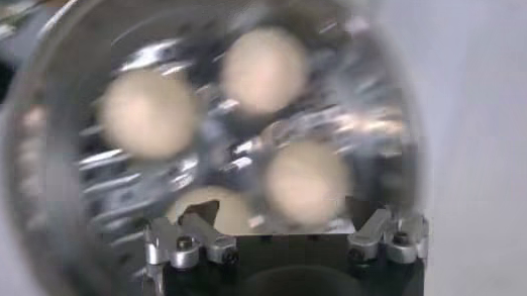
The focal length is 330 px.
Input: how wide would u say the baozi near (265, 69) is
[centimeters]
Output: 8.0 cm
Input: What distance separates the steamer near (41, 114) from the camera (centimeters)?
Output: 23.2 cm
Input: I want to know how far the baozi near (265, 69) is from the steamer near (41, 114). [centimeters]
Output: 17.3 cm
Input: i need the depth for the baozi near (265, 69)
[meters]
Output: 0.295 m
